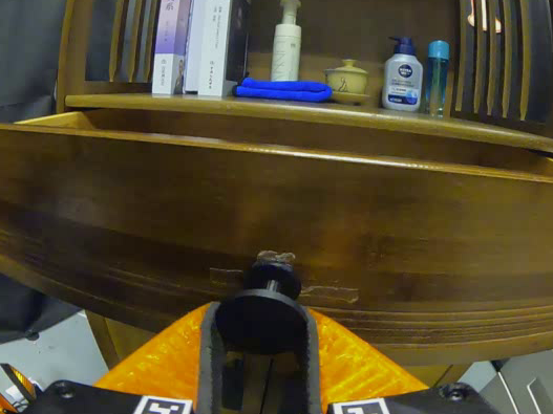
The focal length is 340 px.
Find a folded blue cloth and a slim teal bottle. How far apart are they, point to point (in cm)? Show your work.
Folded blue cloth: at (284, 89), depth ≈ 47.9 cm
Slim teal bottle: at (438, 75), depth ≈ 50.1 cm
Offset across the image ≈ 26.1 cm
Depth offset = 50.1 - 47.9 = 2.2 cm
Straight-line distance = √(offset across the image² + depth offset²) = √(26.1² + 2.2²) = 26.2 cm
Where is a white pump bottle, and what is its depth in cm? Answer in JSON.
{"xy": [286, 41], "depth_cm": 51.5}
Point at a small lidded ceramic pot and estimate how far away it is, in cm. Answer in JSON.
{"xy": [347, 79], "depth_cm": 52.6}
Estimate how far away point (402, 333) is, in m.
0.17
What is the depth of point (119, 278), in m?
0.17
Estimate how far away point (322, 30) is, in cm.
59.8
